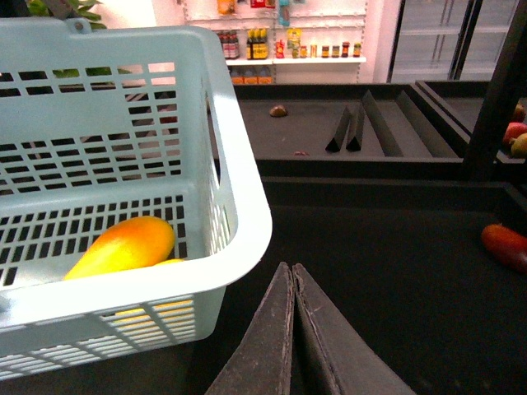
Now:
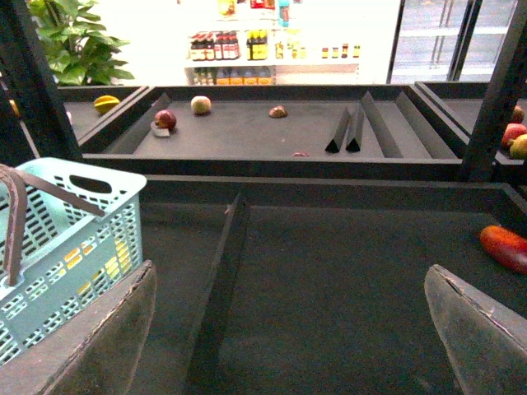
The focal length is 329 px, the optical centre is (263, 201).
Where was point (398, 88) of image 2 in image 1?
[398, 87]
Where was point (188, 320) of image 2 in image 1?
hidden
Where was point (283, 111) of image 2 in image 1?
[284, 110]
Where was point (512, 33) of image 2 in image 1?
[513, 33]
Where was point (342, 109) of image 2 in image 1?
[343, 108]
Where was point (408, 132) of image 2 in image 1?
[409, 131]
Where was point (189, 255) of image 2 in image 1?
hidden
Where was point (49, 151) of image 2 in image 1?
hidden
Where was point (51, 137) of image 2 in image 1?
hidden
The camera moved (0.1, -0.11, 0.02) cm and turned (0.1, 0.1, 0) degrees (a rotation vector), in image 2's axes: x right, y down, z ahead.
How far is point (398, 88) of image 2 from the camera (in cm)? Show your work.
In image 1: (398, 87)
Lens distortion: small
Corrected for the turn = (398, 87) rotated by (-0.1, -0.1, 0) degrees = (397, 88)
Parallax in x = 397 - 398 = -1 px, too small to triangulate
Depth ~ 147.1 cm
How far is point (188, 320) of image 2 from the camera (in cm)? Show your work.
In image 1: hidden, so can't triangulate
Depth ~ 55.4 cm
